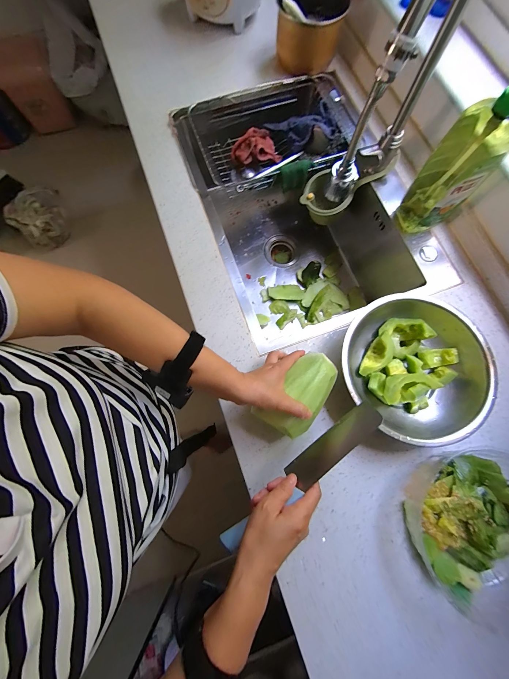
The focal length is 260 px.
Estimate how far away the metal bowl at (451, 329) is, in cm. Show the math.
Opposite edges: (341, 370), (497, 370)
Physical size ≈ 27.5 cm
Size in the image = 497 − 341 = 156 px
Depth = focal length × physical size ÷ size in the image = 260 × 27.5 ÷ 156 = 45.8 cm
